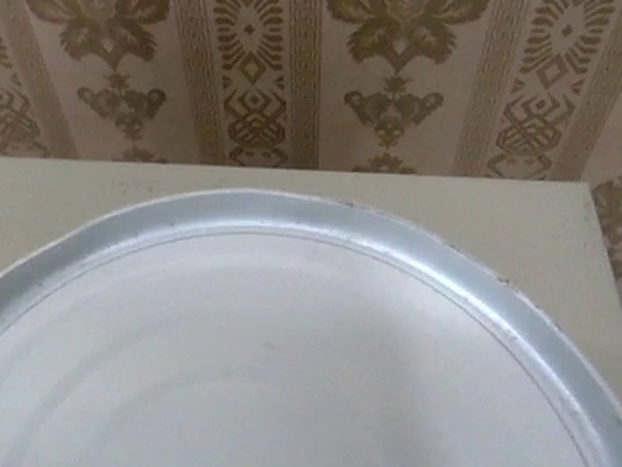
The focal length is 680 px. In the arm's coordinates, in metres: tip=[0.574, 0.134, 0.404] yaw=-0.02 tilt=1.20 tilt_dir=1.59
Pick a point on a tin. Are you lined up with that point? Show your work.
Tin: at (231, 416)
Spot straight below the gripper: (227, 429)
Error right in the image ≈ 0.003 m
Error up in the image ≈ -0.011 m
Image right, in the arm's axes = (cos(yaw), sin(yaw)) = (cos(-0.02), sin(-0.02)) = (1.000, -0.020)
Image up, in the arm's axes = (-sin(yaw), cos(yaw)) = (0.020, 1.000)
Move = error right · image right + error up · image up = 0.003 · (1.000, -0.020) + (-0.011) · (0.020, 1.000) = (0.003, -0.011) m
Goal = tip + move = (0.574, 0.134) + (0.003, -0.011) = (0.577, 0.123) m
Length of the move = √(0.003² + (-0.011)²) = 0.011 m
Lined up (within 0.02 m)? 0.011 < 0.02, so yes
